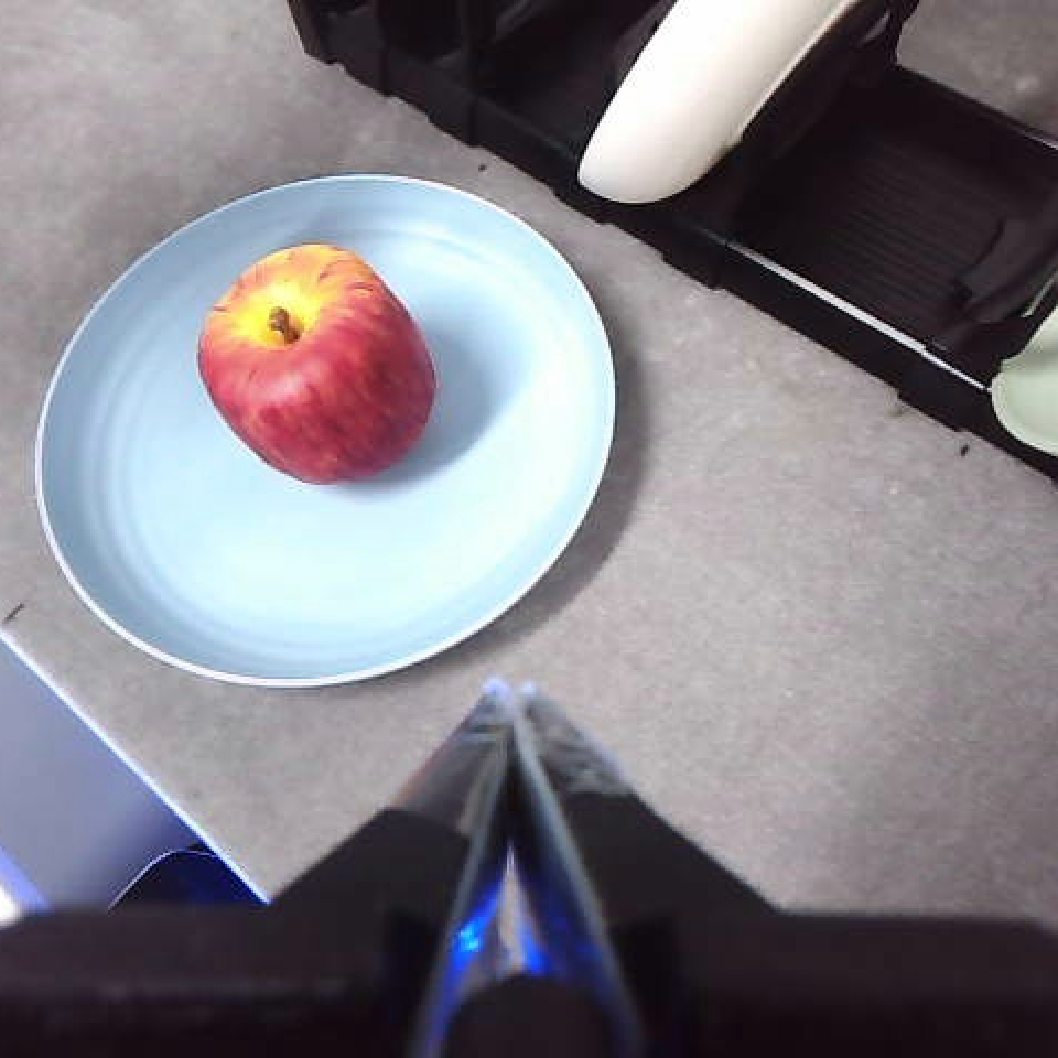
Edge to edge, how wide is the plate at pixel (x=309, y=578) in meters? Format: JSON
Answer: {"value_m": 0.200}
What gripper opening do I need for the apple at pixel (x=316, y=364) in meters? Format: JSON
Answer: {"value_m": 0.064}
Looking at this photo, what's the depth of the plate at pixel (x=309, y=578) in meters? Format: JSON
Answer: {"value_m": 0.336}
